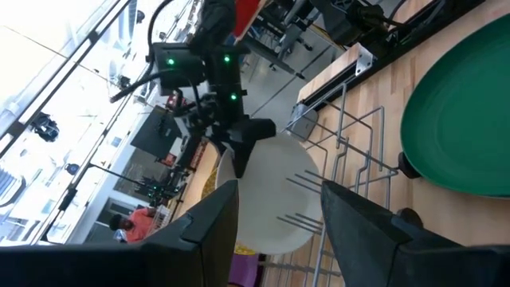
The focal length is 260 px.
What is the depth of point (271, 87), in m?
4.376
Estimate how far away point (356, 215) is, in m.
0.075
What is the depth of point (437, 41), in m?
0.475
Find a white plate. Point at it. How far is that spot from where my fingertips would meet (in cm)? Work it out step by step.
Where the fingertips would meet: at (281, 191), depth ≈ 11.0 cm
White plate: at (272, 198), depth ≈ 47.8 cm
Ahead = object depth - fingertip depth = 47.8 - 11.0 = 36.8 cm
Right of the fingertips ≈ 1.7 cm
Down from the fingertips ≈ 7.7 cm
Total distance = sqrt(ahead^2 + right^2 + down^2) = sqrt(36.8^2 + 1.7^2 + 7.7^2) = 37.6 cm
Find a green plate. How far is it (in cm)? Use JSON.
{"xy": [456, 119], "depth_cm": 36.8}
